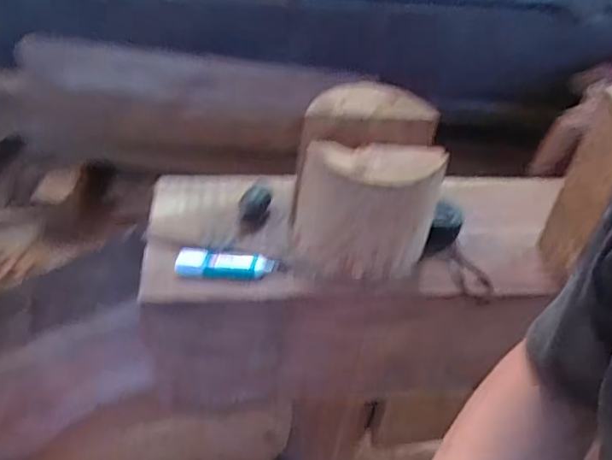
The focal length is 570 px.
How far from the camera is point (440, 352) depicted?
78.9 cm

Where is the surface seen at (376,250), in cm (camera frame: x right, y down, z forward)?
(8.4, 2.5, 68.7)

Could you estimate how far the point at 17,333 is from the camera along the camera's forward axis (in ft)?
2.70

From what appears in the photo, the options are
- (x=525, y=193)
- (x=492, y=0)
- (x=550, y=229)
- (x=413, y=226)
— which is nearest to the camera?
(x=413, y=226)

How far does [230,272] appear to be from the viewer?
689 mm

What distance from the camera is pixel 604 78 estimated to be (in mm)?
2229

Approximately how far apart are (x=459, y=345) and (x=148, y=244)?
0.44 metres

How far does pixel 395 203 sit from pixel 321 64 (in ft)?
7.27

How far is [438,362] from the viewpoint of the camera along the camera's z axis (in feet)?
2.63

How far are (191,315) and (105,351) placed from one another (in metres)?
0.27

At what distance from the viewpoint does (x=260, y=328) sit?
2.384ft

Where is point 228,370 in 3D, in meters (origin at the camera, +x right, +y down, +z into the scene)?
(-0.110, 0.199, 0.796)

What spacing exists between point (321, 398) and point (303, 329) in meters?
0.17

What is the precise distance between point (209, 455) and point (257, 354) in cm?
31.2

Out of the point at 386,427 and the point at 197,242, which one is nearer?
the point at 197,242

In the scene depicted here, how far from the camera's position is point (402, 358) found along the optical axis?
79.4cm

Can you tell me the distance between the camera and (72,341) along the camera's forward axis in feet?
2.79

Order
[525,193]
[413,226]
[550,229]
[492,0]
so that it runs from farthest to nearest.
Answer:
[492,0] > [525,193] > [550,229] > [413,226]

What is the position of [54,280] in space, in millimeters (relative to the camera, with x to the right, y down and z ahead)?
(-363, 73, 793)

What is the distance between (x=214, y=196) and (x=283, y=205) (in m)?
0.10

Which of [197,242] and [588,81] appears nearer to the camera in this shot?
[197,242]

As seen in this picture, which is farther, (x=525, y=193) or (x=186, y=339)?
(x=525, y=193)

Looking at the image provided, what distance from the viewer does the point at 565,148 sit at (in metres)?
2.07
